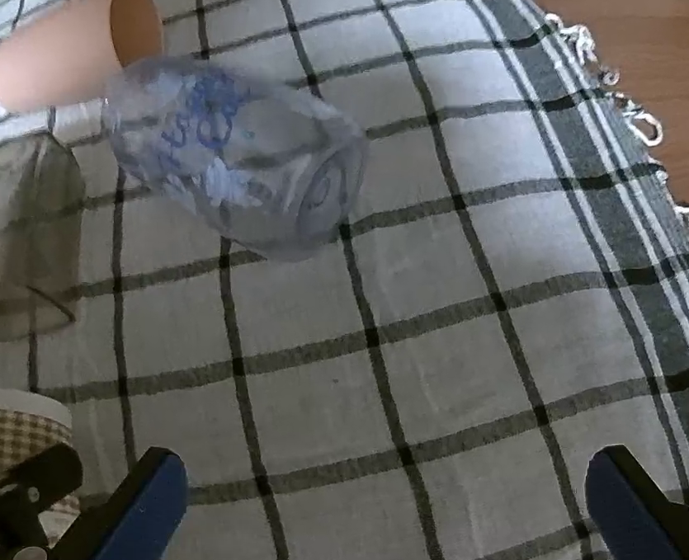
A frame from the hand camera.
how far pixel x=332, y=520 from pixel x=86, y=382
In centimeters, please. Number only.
13.4

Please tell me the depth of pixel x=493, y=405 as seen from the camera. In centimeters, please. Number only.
20.4

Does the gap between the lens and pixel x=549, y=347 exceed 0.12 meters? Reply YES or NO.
YES

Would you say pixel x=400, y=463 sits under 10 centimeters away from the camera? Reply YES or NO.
NO

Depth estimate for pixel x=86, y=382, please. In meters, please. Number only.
0.222

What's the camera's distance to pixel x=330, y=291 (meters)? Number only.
0.231

